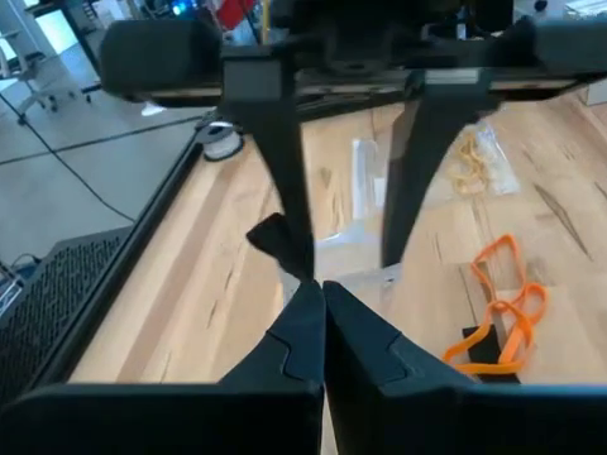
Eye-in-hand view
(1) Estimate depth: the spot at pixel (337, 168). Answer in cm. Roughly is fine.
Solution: 50
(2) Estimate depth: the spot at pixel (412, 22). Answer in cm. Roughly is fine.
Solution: 15
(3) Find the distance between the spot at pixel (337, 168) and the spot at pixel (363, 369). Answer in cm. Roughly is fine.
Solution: 44
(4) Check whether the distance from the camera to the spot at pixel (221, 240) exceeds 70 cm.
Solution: no
